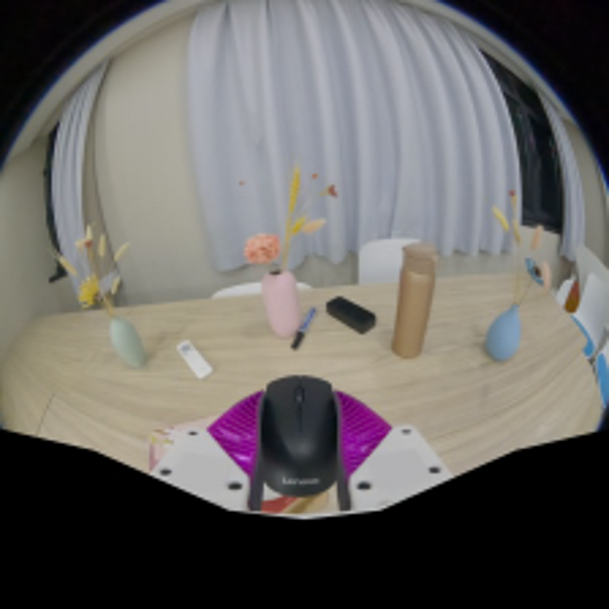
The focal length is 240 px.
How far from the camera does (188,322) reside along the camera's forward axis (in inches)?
24.06

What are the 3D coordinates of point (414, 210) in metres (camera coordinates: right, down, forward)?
(0.501, -0.424, 0.946)

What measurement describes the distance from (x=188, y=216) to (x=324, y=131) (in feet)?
2.322

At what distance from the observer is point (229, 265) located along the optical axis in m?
1.044

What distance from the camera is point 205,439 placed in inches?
3.45

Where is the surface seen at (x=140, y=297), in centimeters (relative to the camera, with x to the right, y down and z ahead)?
(-99.1, -3.5, 117.9)

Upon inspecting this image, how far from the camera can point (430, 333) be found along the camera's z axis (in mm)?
480

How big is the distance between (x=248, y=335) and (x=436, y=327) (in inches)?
17.33

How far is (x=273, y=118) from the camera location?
648 mm

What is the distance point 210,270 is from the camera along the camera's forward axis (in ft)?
3.679

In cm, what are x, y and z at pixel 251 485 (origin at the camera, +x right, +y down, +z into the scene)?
(-2.0, 6.6, 6.6)

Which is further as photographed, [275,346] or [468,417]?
[275,346]

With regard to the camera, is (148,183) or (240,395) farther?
(148,183)

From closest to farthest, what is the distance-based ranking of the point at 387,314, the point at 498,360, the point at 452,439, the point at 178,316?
the point at 452,439
the point at 498,360
the point at 387,314
the point at 178,316

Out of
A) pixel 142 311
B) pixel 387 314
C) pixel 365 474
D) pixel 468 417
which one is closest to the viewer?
pixel 365 474

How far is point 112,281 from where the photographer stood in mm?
1021

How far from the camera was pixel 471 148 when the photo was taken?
27.54 inches

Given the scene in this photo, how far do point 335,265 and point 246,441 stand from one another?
1.072m

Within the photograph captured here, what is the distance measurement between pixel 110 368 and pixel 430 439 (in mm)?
730

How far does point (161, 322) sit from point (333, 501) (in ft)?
2.125

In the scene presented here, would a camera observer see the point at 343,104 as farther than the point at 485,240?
No

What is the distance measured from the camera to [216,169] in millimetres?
810

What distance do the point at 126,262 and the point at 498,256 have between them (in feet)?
7.296
